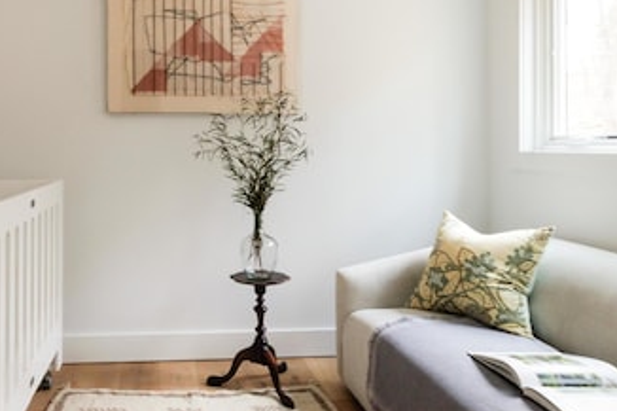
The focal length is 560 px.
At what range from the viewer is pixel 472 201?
2996 millimetres

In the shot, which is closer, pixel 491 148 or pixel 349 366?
pixel 349 366

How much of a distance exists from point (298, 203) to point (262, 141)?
360 mm

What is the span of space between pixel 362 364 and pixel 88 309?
133 centimetres

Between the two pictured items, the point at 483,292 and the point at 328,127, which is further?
the point at 328,127

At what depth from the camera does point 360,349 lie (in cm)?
220

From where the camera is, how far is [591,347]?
6.12 feet

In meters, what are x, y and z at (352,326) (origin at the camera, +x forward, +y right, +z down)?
(2.29, 0.16, 0.47)

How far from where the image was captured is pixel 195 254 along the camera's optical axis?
269 centimetres

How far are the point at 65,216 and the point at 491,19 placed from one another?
2334 mm

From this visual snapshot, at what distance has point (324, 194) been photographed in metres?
2.82

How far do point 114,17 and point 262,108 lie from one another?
827mm

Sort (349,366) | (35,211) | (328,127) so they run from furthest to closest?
(328,127) > (349,366) > (35,211)

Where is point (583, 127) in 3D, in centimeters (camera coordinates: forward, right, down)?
(252, 114, -34)

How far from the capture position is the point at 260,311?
2409 millimetres

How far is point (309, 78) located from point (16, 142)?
145 cm

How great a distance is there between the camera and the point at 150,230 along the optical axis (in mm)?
2631

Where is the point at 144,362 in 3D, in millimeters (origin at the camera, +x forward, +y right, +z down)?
(2654, -795, 748)

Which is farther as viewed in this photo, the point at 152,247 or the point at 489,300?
the point at 152,247

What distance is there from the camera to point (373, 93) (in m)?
2.82

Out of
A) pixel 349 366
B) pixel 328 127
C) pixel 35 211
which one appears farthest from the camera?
pixel 328 127

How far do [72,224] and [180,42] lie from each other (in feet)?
3.34

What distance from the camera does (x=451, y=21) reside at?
2.89 m
